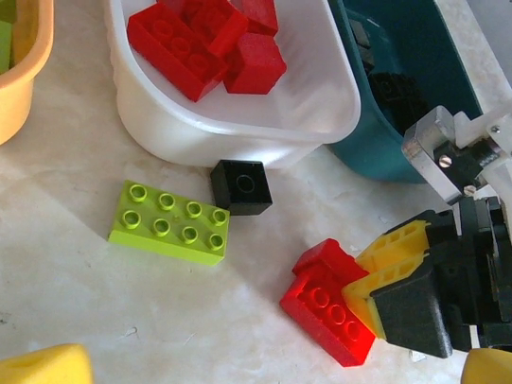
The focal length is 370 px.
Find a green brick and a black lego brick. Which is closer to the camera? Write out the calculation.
Green brick: at (150, 212), depth: about 20.5 cm
Black lego brick: at (238, 182), depth: about 23.9 cm
Comparison: 20.5 < 23.9
Answer: green brick
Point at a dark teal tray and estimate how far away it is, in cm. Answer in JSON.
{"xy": [409, 38], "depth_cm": 42.1}
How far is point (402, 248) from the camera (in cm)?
24.1
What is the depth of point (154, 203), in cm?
20.8
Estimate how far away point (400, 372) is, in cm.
27.8
